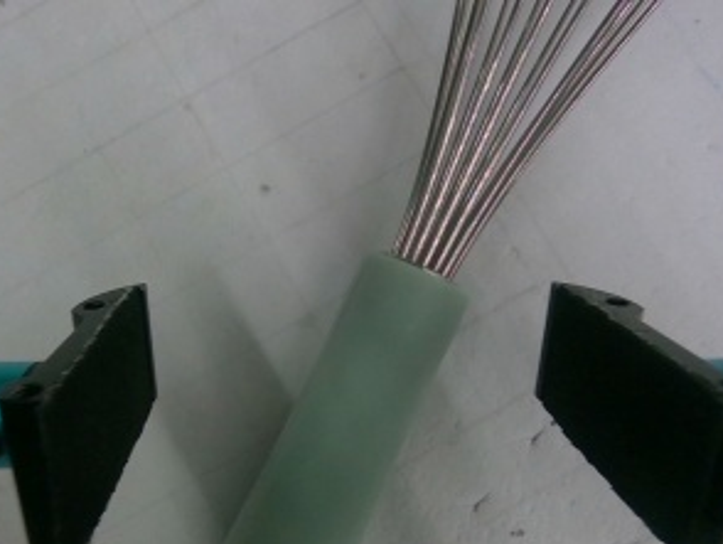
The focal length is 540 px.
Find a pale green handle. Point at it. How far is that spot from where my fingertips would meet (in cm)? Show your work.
Where the fingertips would meet: pixel (331, 326), depth ≈ 11.2 cm
Pale green handle: pixel (291, 542), depth ≈ 9.1 cm
Ahead = object depth - fingertip depth = 9.1 - 11.2 = -2.1 cm
Right of the fingertips ≈ -0.9 cm
Down from the fingertips ≈ 3.6 cm
Distance = sqrt(ahead^2 + right^2 + down^2) = sqrt((-2.1)^2 + (-0.9)^2 + 3.6^2) = 4.3 cm
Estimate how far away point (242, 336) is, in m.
0.117
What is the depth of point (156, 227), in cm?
11.9
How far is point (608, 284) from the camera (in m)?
0.115
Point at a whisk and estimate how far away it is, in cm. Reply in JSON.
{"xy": [512, 87], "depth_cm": 9.8}
